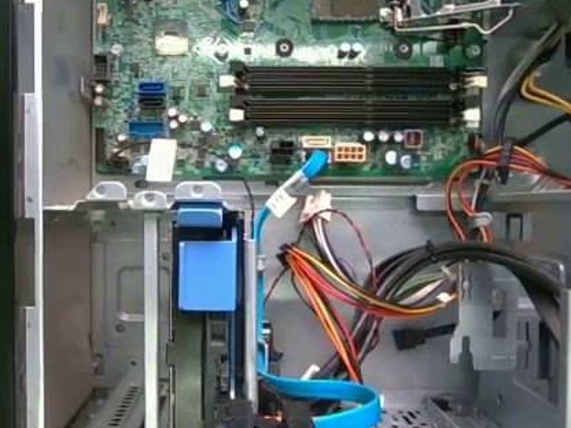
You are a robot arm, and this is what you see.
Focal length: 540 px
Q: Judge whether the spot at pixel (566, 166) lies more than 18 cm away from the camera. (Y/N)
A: Y.
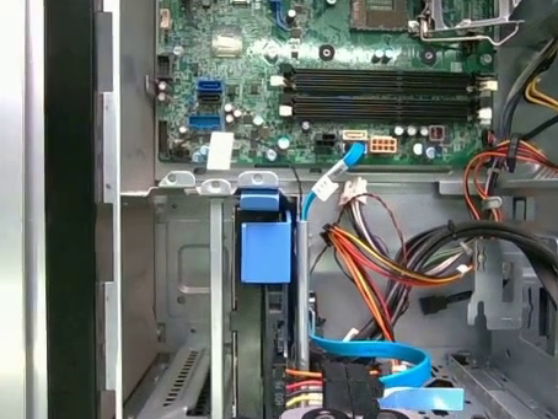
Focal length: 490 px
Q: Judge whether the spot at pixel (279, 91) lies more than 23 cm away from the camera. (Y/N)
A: Y.
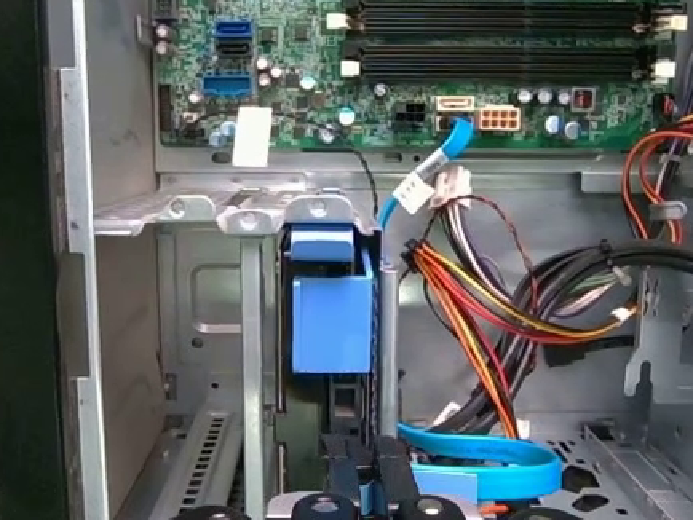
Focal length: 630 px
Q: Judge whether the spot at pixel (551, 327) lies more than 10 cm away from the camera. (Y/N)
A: Y.
